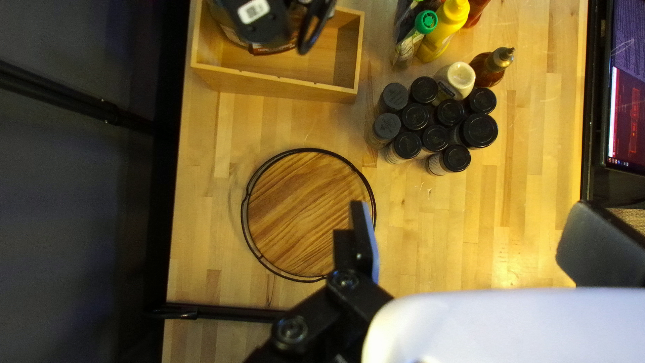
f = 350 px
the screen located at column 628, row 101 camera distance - 0.678m.
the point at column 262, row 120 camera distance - 0.679m.
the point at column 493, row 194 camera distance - 0.666m.
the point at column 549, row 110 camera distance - 0.668m.
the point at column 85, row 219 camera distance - 0.654m.
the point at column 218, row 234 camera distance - 0.674m.
